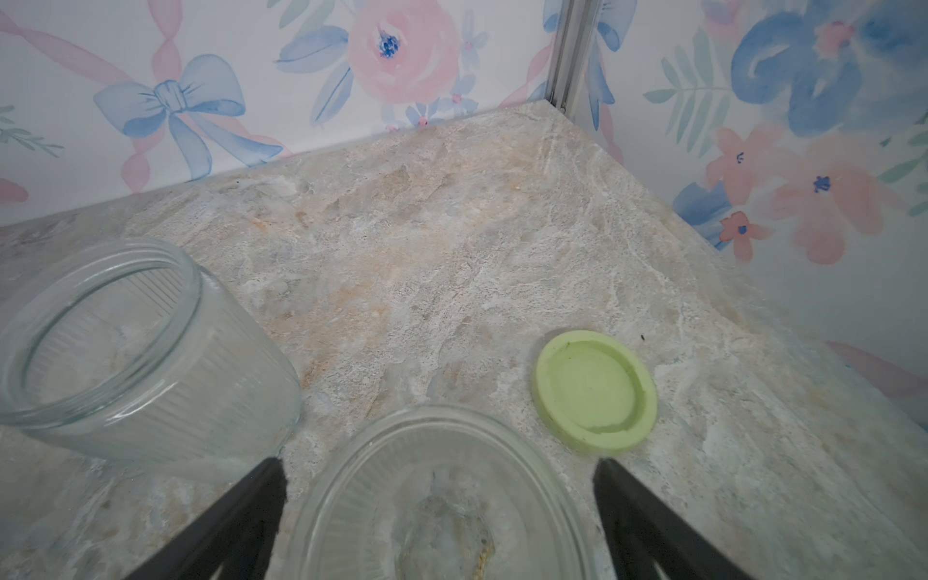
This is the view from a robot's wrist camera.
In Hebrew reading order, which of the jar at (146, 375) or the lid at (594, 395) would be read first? the lid
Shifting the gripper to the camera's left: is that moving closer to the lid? no
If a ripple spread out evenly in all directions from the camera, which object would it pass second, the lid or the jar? the lid
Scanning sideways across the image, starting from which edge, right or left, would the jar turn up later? right
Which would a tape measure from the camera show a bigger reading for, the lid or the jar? the lid
